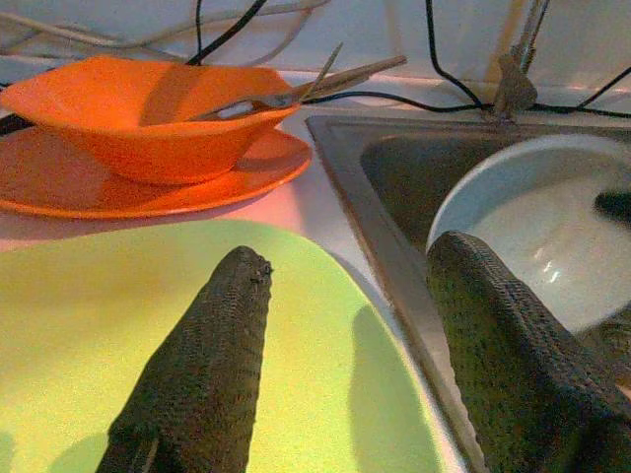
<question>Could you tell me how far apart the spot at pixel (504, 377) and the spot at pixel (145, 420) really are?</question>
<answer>2.2 in</answer>
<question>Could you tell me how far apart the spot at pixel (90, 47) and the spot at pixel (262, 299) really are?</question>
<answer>17.2 in</answer>
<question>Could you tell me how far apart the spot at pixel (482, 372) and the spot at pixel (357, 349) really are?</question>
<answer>3.4 in</answer>
